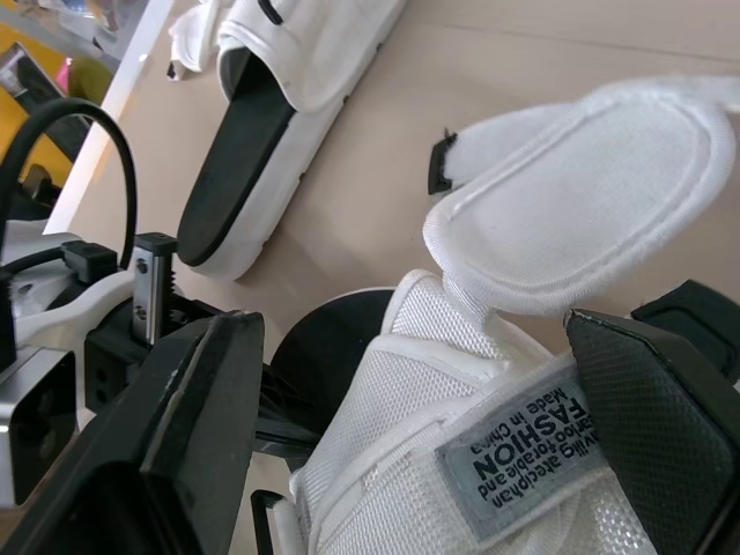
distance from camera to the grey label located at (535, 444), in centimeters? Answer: 8.5 cm from the camera.
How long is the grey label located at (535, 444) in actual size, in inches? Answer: Around 1.2 in long.
